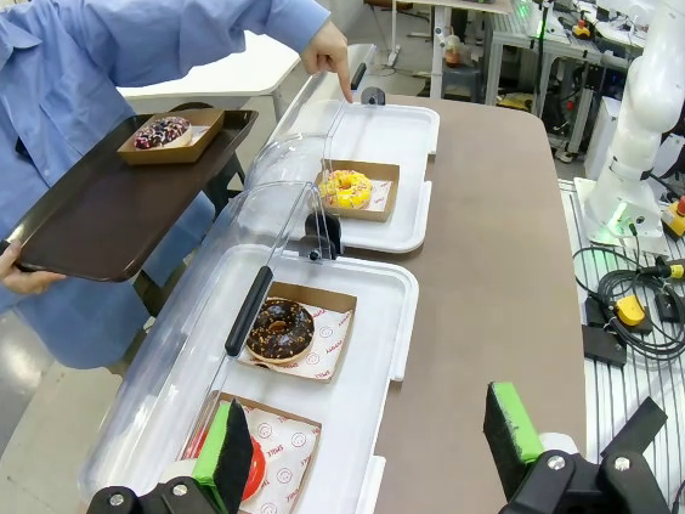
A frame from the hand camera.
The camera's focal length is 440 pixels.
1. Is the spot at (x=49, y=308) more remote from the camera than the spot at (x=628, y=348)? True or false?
false
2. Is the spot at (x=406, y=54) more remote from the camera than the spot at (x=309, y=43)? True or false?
true
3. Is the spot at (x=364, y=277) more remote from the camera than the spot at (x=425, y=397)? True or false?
true
